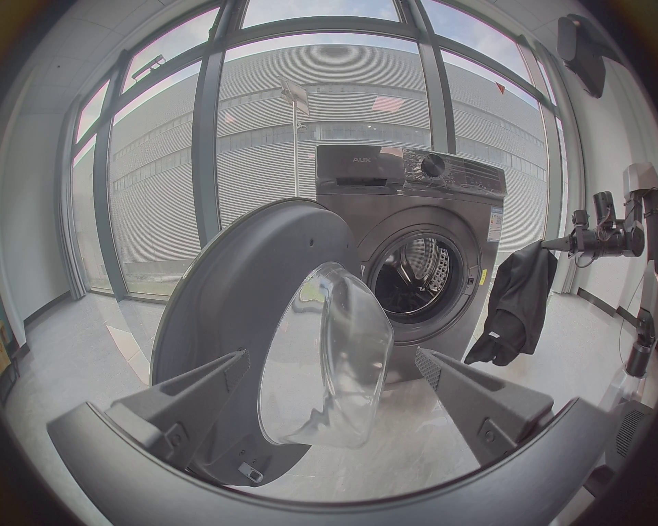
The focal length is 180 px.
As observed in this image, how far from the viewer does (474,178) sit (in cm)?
38.3

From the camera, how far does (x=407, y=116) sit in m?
0.864

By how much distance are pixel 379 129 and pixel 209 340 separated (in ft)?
4.080

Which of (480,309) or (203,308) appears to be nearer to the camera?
(203,308)

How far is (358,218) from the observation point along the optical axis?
0.432 metres

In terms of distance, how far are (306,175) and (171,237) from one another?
1.060 m

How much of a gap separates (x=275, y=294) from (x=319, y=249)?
0.090 metres

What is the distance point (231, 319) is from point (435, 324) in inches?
25.14

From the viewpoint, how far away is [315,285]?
0.216m

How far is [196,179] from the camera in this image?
0.856 metres

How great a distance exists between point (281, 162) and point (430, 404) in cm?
142.8

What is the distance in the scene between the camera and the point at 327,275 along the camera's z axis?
24.0 cm

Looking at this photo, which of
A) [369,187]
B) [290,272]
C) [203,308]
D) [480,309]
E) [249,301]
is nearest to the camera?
[203,308]

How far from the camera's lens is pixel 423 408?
505 millimetres

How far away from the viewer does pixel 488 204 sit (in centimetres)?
40.6

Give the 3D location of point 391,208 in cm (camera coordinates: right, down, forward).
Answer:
(15.9, -13.5, 42.2)

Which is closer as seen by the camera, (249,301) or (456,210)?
(249,301)

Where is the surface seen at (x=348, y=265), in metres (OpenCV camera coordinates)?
(0.038, 0.006, 0.334)

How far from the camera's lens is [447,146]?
0.797m

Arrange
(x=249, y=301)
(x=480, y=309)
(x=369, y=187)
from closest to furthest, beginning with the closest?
(x=249, y=301) → (x=369, y=187) → (x=480, y=309)

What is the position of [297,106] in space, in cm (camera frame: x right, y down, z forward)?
(-18.8, -95.5, 86.2)

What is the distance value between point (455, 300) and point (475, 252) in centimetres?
17.1

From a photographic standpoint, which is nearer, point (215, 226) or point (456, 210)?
point (456, 210)
